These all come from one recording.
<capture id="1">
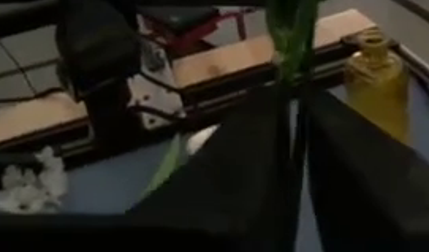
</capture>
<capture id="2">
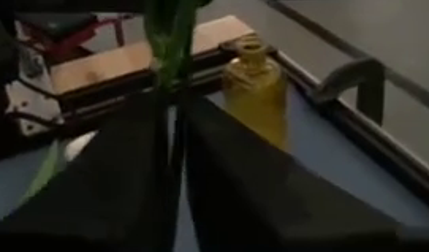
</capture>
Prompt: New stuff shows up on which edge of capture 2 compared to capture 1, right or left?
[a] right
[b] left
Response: [a]

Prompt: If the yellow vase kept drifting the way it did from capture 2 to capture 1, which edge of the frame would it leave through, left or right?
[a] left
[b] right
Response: [b]

